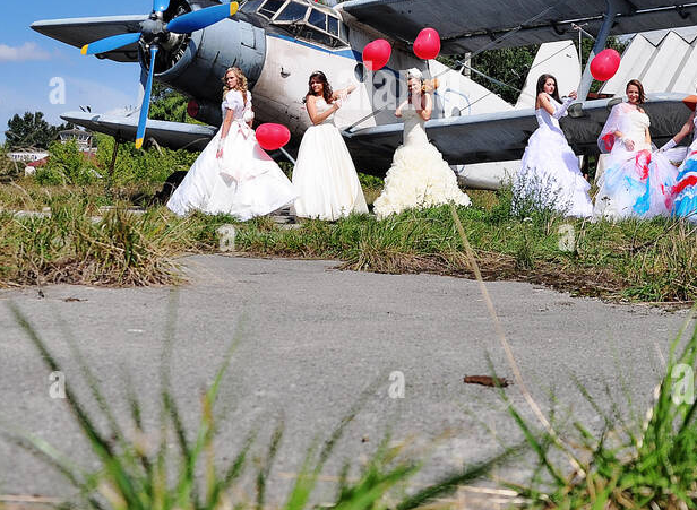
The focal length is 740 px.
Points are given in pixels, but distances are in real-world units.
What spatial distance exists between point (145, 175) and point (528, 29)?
30.5 ft

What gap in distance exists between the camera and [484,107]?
1509 cm

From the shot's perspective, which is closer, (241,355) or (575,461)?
(575,461)

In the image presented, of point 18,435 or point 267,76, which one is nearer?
point 18,435

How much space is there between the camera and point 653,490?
1331mm

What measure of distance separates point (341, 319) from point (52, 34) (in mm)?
13486

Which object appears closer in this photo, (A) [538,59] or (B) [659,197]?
(B) [659,197]

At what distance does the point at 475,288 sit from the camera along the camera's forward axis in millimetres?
4467

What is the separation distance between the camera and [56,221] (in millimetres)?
4335

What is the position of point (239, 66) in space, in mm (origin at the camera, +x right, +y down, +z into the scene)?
(-1705, -2970, 11348)

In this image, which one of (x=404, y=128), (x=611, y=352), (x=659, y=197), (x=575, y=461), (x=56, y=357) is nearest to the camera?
(x=575, y=461)

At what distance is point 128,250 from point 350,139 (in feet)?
29.7

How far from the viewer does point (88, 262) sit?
13.3 ft

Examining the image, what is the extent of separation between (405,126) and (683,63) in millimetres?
41845

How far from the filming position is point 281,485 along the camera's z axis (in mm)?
1428

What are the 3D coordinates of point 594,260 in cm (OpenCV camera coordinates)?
(174, 3, 515)

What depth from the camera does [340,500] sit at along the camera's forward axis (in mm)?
1177

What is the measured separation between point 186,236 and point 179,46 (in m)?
7.00

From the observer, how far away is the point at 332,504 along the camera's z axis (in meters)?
1.30

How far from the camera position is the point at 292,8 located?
1215 cm

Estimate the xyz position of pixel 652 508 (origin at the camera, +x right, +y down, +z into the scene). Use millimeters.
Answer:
(525, 429, 1314)

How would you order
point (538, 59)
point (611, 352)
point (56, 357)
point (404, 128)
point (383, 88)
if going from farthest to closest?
point (538, 59), point (383, 88), point (404, 128), point (611, 352), point (56, 357)

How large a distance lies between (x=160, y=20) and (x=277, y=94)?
213cm
